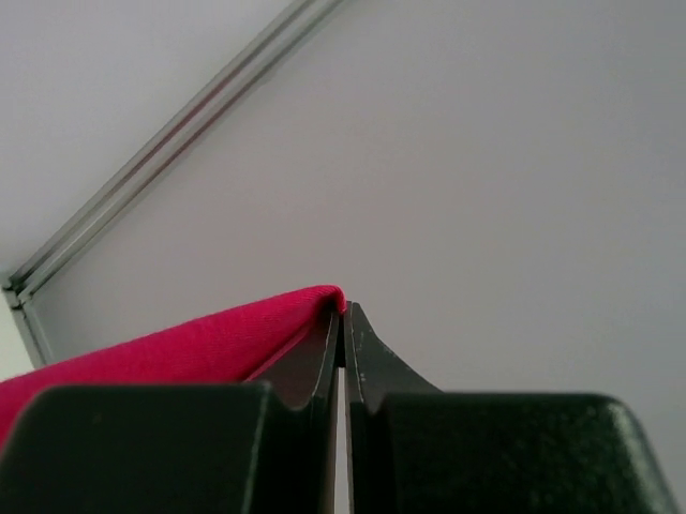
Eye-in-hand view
Which lies at a shorter distance from the camera: the spot at (x=164, y=493) or the spot at (x=536, y=31)? Answer: spot at (x=164, y=493)
Estimate the distance that separates the spot at (x=607, y=81) and the spot at (x=458, y=250). I need it in mm. Digits only. Answer: 203
What's the distance to the spot at (x=355, y=116) from the camera position (mm)? Digits only. Answer: 450
Work out how far the spot at (x=554, y=268) is from the camera's viewpoint. I need it in mm. Digits only. Answer: 374
the depth at the spot at (x=458, y=250) (mm)? Digits only. Answer: 402
Distance from camera: which is greater, the spot at (x=398, y=381) or the spot at (x=607, y=81)? Answer: spot at (x=607, y=81)
